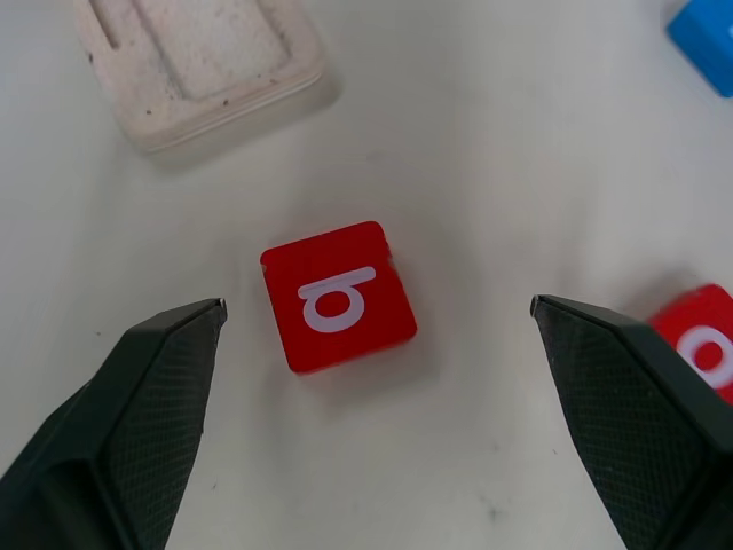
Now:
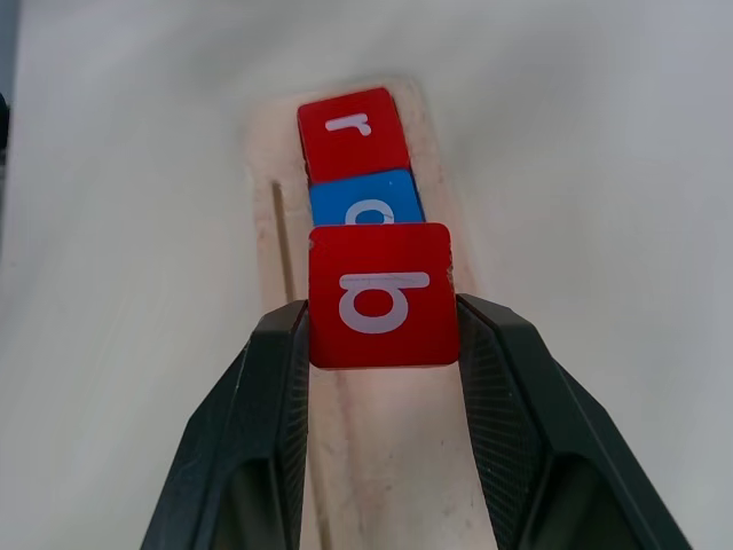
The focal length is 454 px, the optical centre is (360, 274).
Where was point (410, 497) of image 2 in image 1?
[188, 21]
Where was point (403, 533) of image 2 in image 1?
[187, 44]
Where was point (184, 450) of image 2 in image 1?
on the gripper
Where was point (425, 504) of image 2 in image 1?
[201, 22]
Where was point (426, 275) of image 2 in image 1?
moved
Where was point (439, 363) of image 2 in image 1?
on the gripper
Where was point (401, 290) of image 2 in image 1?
moved
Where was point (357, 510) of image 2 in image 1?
[144, 37]
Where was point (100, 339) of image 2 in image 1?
out of view
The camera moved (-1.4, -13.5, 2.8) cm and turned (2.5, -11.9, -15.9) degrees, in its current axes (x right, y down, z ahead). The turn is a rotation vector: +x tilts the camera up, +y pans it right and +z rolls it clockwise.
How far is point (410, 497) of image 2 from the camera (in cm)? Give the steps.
Same point in image 1: (188, 21)
Lens distortion: small
Without the rotation = (188, 21) rotated by (-2.5, 11.9, 15.9) degrees = (358, 33)
Disparity in y = 33 - 497 = -464 px
Pixels from centre = 33 - 274 = -241 px
Depth = (focal length * move down - pixels from centre * move ahead) / disparity = (454 * (-13.5) - (-241) * 2.8) / (-464) = (-6129 - (-674.8)) / (-464) = -5454.2 / (-464) = 11.8 cm
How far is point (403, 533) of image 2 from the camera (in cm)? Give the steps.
Same point in image 1: (187, 44)
Lens distortion: small
Without the rotation = (187, 44) rotated by (-2.5, 11.9, 15.9) degrees = (351, 53)
Disparity in y = 53 - 533 = -480 px
Pixels from centre = 53 - 274 = -221 px
Depth = (focal length * move down - pixels from centre * move ahead) / disparity = (454 * (-13.5) - (-221) * 2.8) / (-480) = (-6129 - (-618.8)) / (-480) = -5510.2 / (-480) = 11.5 cm
